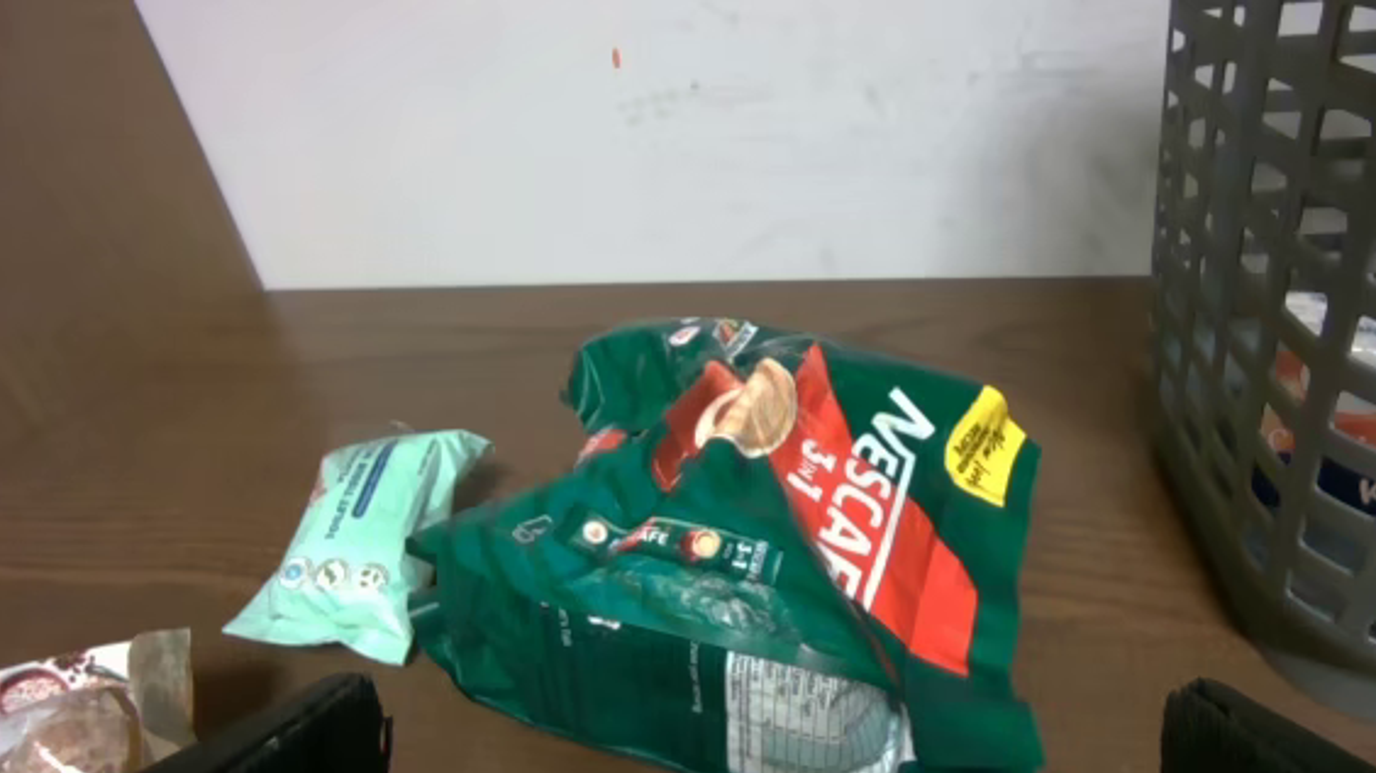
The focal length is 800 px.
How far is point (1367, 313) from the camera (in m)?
0.20
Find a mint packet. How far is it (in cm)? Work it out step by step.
Location: (333, 598)
Edges: (314, 644), (396, 437)
Size in the image = √((396 - 314)² + (644 - 437)²) = 223 px
Actual size ≈ 9.8 cm
Depth = focal length · actual size / size in the image = 800 · 9.8 / 223 = 35.2 cm
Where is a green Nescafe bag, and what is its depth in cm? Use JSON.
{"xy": [728, 608], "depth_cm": 23.3}
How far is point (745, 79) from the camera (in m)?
0.55
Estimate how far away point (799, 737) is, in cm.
23.9
